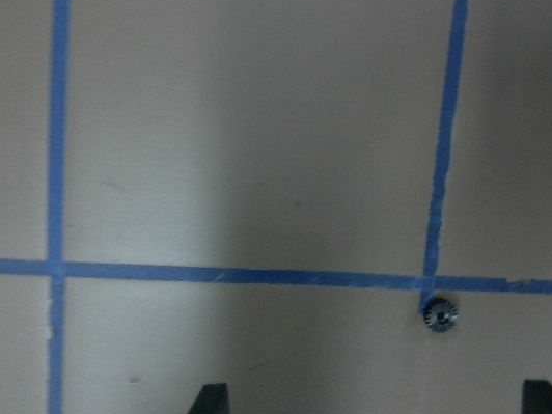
To grasp the small dark toothed bearing gear, what opening width is needed?
a: 10.4 cm b: 2.2 cm c: 1.0 cm d: 4.8 cm
b

At what distance from the camera does the small dark toothed bearing gear appear?
a: 32.5 cm b: 58.1 cm
a

